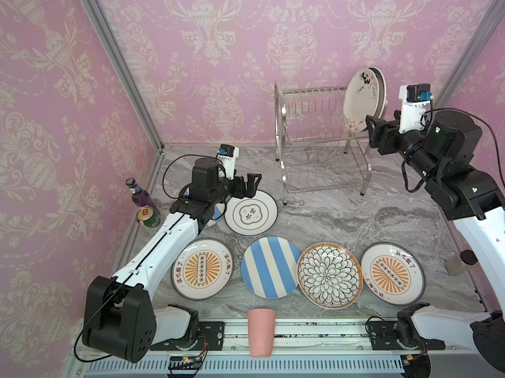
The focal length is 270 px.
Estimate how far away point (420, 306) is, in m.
0.666
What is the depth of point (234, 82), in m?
1.023
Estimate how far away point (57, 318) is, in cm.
69.8
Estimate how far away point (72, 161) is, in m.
0.767
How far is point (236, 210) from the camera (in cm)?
101.6
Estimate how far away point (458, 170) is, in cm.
46.1
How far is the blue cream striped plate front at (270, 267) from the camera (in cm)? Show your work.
Endpoints: (270, 236), (270, 298)
Physical span ≈ 19.7 cm
Span in the image = 298 - 236 = 62 px
Distance = focal length * physical span / span in the image = 270 * 19.7 / 62 = 85.8 cm
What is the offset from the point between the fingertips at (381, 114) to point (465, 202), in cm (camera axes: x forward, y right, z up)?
-21.5, 4.3, -17.9
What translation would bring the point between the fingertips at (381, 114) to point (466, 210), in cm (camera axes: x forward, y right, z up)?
-21.4, 4.6, -19.2
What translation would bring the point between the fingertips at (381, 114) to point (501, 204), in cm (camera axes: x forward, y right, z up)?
-21.1, 10.1, -18.3
